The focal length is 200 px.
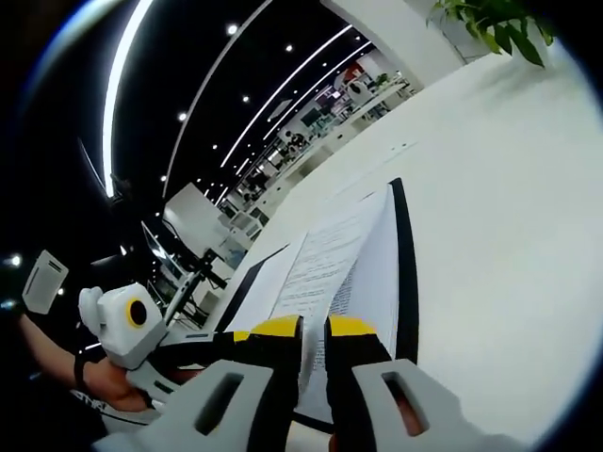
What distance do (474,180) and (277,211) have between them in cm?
89.7

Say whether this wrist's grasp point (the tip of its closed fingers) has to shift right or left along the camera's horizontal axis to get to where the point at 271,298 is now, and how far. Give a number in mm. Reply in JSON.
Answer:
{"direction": "left", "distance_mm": 64}

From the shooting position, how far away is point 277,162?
551.6 centimetres

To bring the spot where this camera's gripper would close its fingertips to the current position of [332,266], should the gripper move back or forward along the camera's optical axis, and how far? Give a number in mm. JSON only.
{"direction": "forward", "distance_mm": 114}

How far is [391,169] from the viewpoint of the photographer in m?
0.325

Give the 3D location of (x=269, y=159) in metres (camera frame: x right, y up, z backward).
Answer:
(-1.134, 2.067, -5.464)

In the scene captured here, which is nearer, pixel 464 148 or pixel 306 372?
pixel 306 372

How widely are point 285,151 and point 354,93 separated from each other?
8.788 feet

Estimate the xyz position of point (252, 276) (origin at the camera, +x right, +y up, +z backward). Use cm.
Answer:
(-15.2, -12.3, -50.9)

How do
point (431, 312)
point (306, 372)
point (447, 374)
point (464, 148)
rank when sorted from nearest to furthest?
point (447, 374)
point (431, 312)
point (306, 372)
point (464, 148)

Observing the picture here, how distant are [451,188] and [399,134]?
0.343 m

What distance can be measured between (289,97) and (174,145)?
13.172 feet

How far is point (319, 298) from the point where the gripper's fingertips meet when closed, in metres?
0.086

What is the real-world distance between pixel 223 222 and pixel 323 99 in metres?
3.795

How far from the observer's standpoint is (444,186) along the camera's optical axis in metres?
0.187

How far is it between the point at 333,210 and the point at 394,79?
17.617 feet

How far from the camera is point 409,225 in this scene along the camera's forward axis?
195 mm

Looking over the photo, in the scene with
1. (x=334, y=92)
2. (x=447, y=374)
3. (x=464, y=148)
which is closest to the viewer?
(x=447, y=374)

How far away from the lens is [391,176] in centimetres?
30.8

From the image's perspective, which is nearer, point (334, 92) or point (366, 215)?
point (366, 215)

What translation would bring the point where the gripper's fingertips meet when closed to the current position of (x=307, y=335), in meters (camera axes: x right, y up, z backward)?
(-0.005, -0.040, -0.049)

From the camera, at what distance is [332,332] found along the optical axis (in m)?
0.087

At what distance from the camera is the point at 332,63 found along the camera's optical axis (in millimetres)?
4715

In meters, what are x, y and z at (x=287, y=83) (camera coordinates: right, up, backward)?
(-0.542, 3.776, -4.068)

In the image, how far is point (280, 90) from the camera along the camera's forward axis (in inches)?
165.40

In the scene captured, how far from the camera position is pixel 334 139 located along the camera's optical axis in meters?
2.164

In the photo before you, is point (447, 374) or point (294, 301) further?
point (294, 301)
